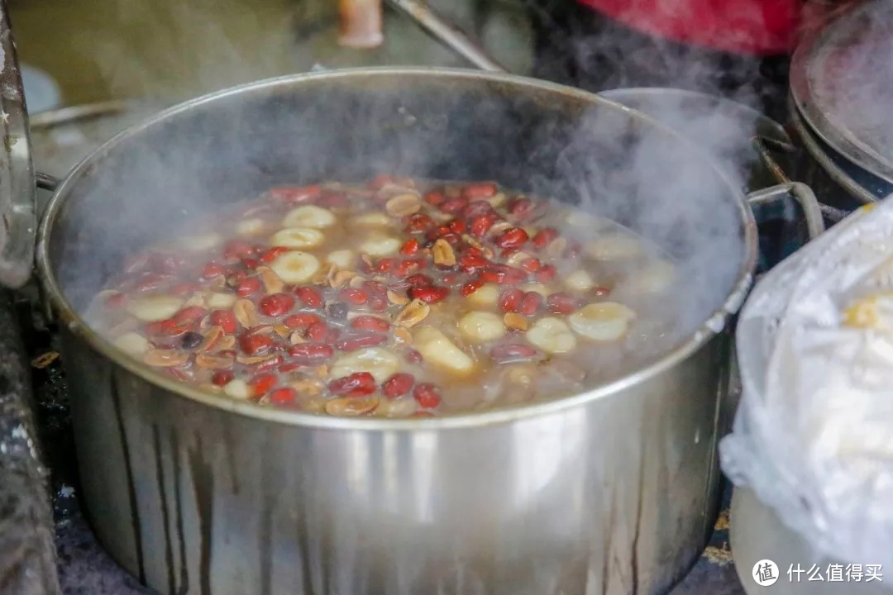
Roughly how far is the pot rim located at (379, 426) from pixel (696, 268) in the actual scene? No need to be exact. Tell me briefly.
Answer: It's about 14 in.
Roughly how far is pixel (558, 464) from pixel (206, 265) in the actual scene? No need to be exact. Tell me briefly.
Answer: It's about 15 in.
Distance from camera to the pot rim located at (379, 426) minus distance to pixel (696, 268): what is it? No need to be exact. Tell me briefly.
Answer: Something like -11 in.
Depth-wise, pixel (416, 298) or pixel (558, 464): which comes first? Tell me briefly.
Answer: It looks like pixel (558, 464) is nearer.
